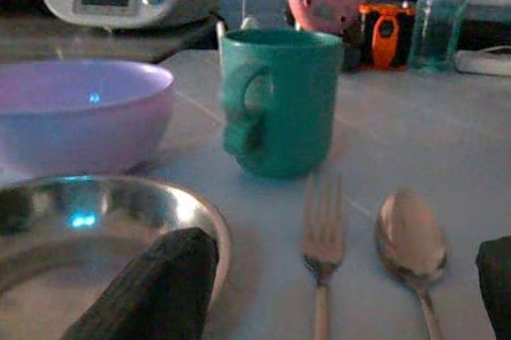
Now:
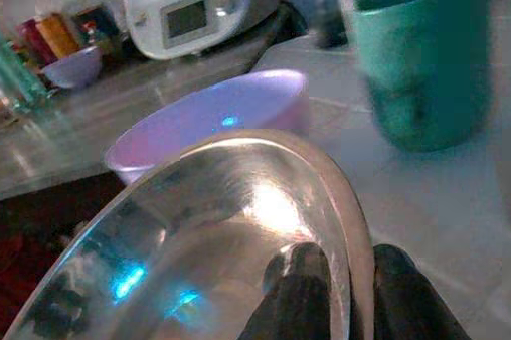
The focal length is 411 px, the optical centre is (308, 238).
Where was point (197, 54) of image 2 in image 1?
[109, 30]
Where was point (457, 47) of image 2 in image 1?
[300, 96]
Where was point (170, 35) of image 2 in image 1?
[84, 1]
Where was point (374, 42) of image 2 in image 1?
[231, 68]
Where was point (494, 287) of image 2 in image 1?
[263, 293]
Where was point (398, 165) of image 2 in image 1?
[240, 182]
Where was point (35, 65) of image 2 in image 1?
out of view
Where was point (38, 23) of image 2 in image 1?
out of view
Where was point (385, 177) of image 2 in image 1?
[225, 189]
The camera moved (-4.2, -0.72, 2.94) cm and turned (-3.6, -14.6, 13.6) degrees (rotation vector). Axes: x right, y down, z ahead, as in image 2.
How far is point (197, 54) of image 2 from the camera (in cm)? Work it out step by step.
In image 1: (109, 30)
Lens distortion: small
Corrected for the turn = (109, 30) rotated by (3.6, 14.6, -13.6) degrees = (180, 57)
Parallax in x = 180 − 197 = -17 px
Pixels from centre = 180 − 308 = -128 px
Depth = (focal length × move right − pixels from centre × move ahead) / parallax = (411 × (-4.2) − (-128) × 2.94) / (-17) = (-1726.2 − (-376.32)) / (-17) = -1349.88 / (-17) = 79.4 cm
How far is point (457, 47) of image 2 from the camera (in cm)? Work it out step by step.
In image 1: (300, 96)
Lens distortion: small
Corrected for the turn = (300, 96) rotated by (3.6, 14.6, -13.6) degrees = (368, 57)
Parallax in x = 368 − 457 = -89 px
Pixels from centre = 368 − 308 = 60 px
Depth = (focal length × move right − pixels from centre × move ahead) / parallax = (411 × (-4.2) − 60 × 2.94) / (-89) = (-1726.2 − 176.4) / (-89) = -1902.6 / (-89) = 21.4 cm
